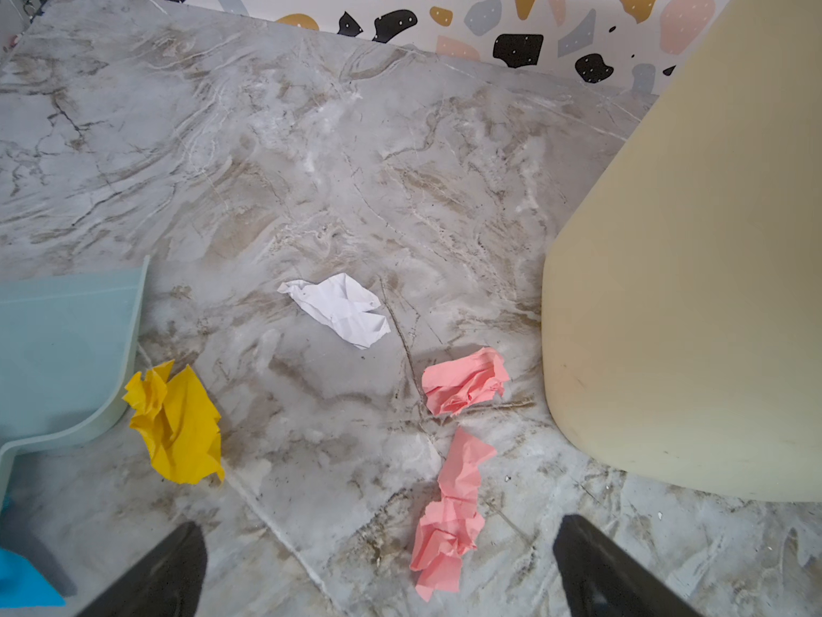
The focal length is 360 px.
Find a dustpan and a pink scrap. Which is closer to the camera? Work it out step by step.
Dustpan: pixel (3, 366), depth ~ 21.2 cm
Pink scrap: pixel (466, 381), depth ~ 23.7 cm
Depths: 21.2 < 23.7
Closer to the camera: dustpan
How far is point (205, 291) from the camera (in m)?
0.249
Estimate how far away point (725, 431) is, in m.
0.147
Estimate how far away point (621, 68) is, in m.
0.442
